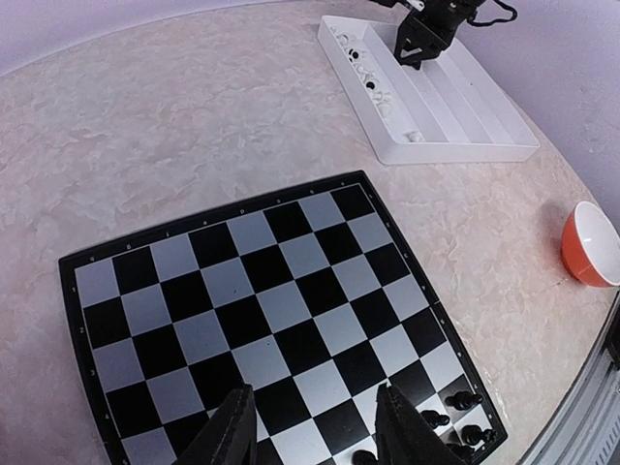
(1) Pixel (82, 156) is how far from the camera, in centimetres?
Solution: 28.1
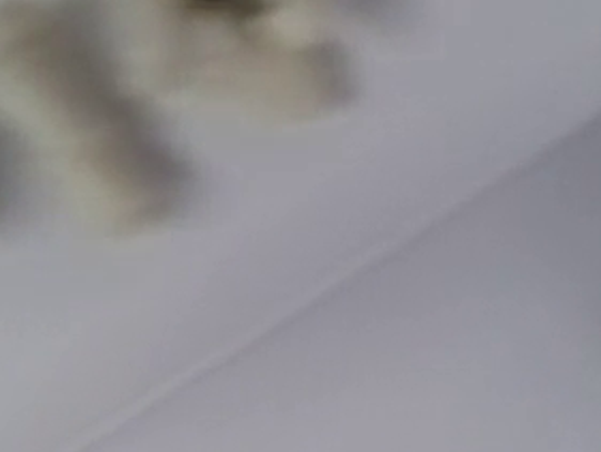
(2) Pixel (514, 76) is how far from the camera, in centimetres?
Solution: 16.7
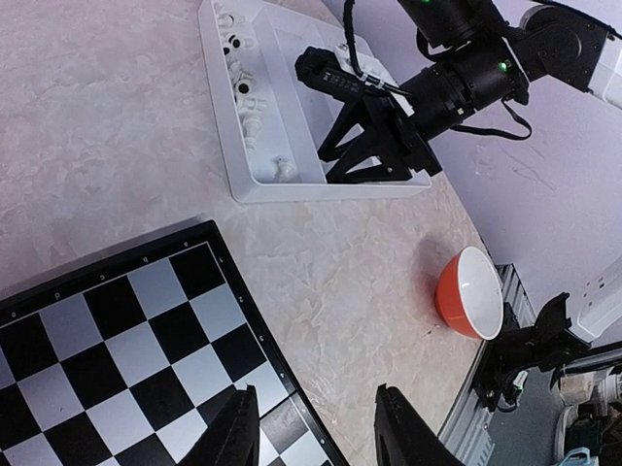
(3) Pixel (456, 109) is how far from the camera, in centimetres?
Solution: 25.7
